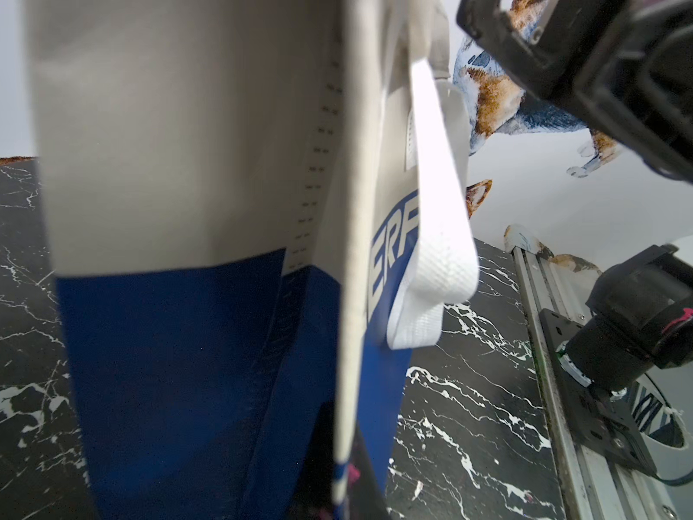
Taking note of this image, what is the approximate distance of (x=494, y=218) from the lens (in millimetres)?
624

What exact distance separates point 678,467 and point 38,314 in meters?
0.61

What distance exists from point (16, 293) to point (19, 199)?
15.3 centimetres

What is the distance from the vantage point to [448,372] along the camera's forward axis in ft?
1.04

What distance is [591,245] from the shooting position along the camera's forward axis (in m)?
0.58

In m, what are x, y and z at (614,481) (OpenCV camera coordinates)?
(0.246, 0.190, 0.278)

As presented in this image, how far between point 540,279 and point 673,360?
272 millimetres

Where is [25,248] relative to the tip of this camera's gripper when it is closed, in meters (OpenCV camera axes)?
(-0.302, -0.059, 0.169)

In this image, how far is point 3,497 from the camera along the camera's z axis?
0.497 ft

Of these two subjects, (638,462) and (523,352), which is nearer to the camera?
(638,462)

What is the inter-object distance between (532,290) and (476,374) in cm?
26.4

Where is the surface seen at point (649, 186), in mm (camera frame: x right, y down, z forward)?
(519, -118, 510)

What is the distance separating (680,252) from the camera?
0.29 m

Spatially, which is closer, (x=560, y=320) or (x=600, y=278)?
(x=600, y=278)

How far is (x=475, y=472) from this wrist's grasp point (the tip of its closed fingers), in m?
0.22

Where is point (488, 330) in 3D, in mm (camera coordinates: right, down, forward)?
(187, 87, 391)

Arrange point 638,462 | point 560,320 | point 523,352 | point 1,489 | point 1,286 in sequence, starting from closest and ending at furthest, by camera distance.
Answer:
1. point 1,489
2. point 1,286
3. point 638,462
4. point 523,352
5. point 560,320

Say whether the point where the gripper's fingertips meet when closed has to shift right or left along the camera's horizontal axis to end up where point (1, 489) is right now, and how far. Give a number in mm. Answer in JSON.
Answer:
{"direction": "left", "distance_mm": 184}

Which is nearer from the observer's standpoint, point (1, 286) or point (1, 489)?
point (1, 489)

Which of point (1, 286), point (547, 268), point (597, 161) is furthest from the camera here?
point (547, 268)

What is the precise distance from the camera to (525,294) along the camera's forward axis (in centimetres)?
49.8

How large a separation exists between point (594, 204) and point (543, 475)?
490 mm

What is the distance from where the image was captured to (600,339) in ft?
1.08

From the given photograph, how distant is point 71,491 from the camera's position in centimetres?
16.2

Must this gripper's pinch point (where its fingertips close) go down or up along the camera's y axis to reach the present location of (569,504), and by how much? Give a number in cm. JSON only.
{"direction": "down", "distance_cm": 14.5}

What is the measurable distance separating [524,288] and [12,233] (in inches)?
26.80

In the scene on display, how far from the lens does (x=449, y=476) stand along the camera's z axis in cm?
23.5
